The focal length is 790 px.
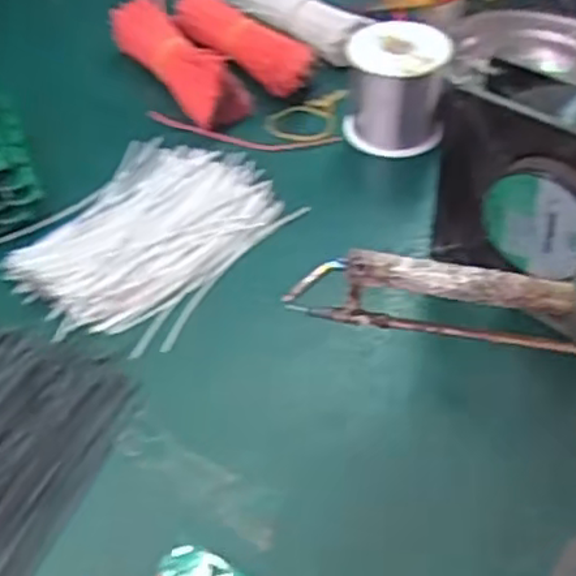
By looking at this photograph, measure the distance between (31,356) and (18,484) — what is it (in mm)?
74

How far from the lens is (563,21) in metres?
0.59

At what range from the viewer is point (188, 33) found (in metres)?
0.63

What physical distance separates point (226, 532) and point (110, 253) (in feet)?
0.61

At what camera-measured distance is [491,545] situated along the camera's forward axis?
1.135ft

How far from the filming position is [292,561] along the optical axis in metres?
0.34

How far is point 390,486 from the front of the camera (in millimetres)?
369

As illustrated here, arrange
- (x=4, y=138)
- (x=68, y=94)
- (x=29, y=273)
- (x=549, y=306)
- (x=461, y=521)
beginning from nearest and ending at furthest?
(x=549, y=306) → (x=461, y=521) → (x=29, y=273) → (x=4, y=138) → (x=68, y=94)

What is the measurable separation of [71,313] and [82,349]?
0.03m

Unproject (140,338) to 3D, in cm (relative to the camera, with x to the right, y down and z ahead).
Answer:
(-8.2, 2.8, 43.3)

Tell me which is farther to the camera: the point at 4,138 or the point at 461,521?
the point at 4,138

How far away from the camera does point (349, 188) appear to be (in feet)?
1.73

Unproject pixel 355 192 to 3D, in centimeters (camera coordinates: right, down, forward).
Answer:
(4.4, -6.4, 52.3)

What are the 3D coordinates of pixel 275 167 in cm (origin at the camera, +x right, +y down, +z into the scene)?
(-0.8, -8.1, 52.7)

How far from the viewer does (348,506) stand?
0.36 metres

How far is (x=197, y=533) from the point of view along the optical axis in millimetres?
350

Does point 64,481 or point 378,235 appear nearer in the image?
point 64,481

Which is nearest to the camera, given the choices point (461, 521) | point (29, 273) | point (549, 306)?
point (549, 306)

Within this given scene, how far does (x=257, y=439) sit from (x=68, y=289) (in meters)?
0.14

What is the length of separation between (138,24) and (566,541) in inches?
19.61

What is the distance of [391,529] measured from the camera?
355 mm

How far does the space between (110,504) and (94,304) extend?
12.1 centimetres

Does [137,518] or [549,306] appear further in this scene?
[137,518]
